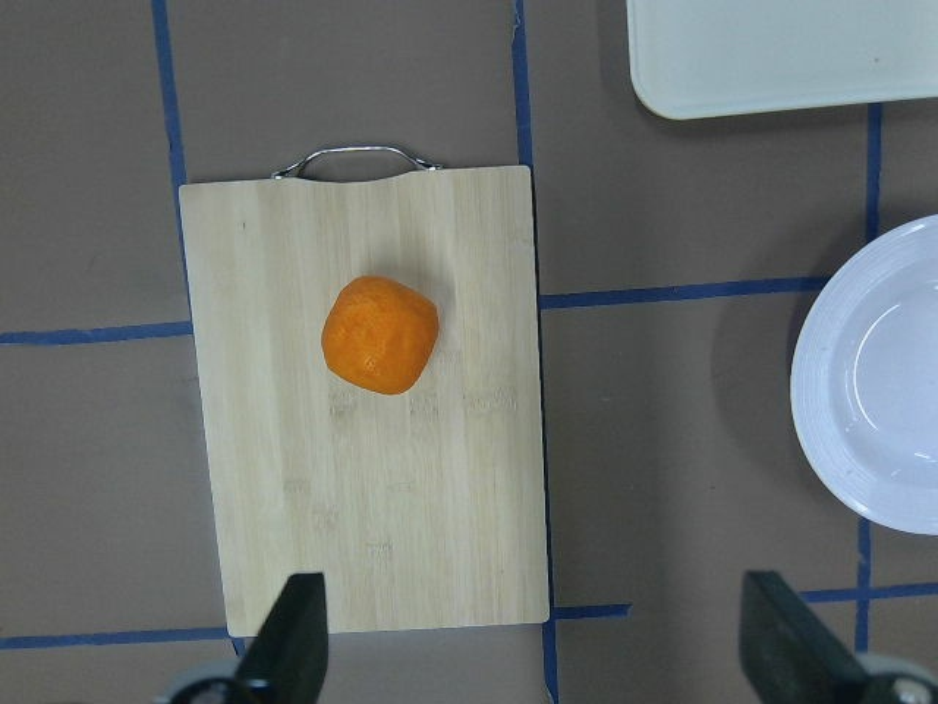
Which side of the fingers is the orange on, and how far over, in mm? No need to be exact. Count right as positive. -68
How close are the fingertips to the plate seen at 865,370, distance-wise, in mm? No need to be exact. 420
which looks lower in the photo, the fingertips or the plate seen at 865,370 the fingertips
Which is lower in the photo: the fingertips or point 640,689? point 640,689
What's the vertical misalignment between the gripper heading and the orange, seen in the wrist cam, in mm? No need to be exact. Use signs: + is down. -46
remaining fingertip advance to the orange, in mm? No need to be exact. 254
